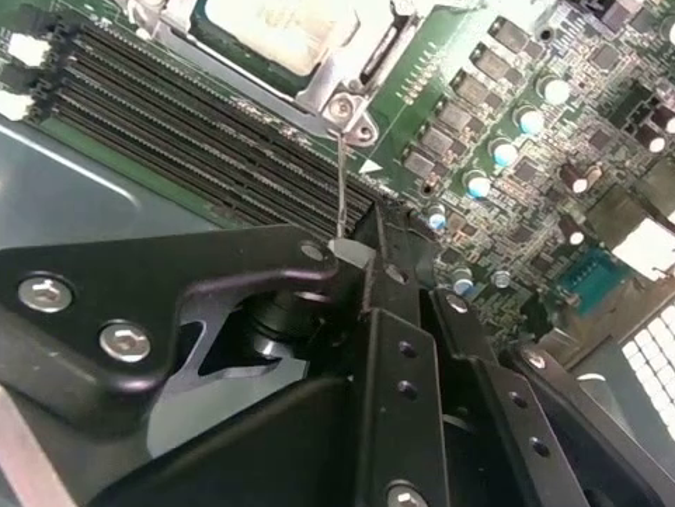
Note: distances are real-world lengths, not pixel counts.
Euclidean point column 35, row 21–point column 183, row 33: 4.3cm
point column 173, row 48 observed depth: 18.8cm
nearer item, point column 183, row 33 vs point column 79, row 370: point column 79, row 370
